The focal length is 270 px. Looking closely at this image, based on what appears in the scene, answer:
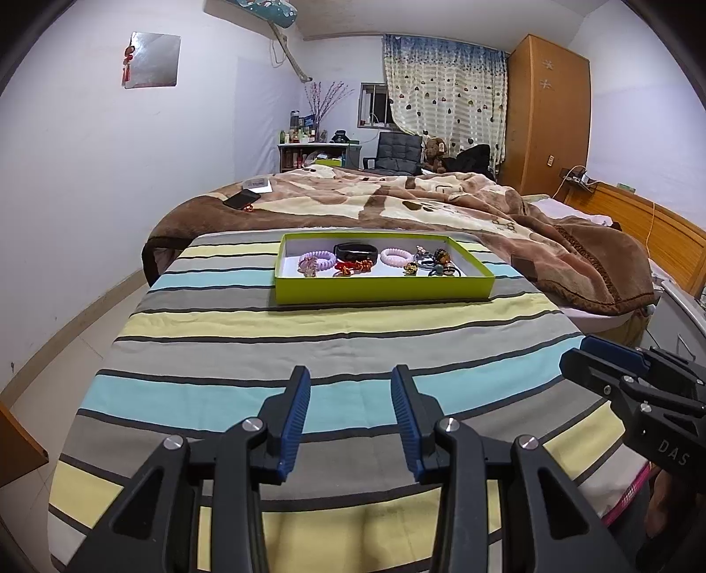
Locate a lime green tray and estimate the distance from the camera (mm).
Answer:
(384, 289), 303 mm

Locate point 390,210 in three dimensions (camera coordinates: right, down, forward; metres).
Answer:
(0.147, -0.333, 0.929)

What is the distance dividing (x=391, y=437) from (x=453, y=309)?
18.7cm

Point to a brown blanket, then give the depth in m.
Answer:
(397, 203), 0.962 m

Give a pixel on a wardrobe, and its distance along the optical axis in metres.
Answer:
[547, 119], 1.236 metres

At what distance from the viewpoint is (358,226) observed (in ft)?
2.397

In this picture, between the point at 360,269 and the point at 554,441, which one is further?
the point at 360,269

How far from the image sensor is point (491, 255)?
464 millimetres

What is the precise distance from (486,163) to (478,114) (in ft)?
1.741

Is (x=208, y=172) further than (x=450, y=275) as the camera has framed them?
Yes

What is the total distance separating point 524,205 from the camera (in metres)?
1.235

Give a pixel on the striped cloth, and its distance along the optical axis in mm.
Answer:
[309, 353], 236 mm

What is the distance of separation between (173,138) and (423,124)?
2.223 metres

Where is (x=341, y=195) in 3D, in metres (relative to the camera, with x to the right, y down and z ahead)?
(-0.029, -0.422, 1.002)

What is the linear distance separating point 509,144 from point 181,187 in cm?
265.9

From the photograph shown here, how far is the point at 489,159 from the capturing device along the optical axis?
2129 millimetres

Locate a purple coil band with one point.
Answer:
[319,258]

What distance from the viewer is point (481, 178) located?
52.51 inches

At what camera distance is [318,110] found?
2.395 meters

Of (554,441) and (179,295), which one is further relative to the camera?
(179,295)

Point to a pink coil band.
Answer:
(395, 256)

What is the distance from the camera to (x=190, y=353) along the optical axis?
220 millimetres

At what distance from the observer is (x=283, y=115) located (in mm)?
2206
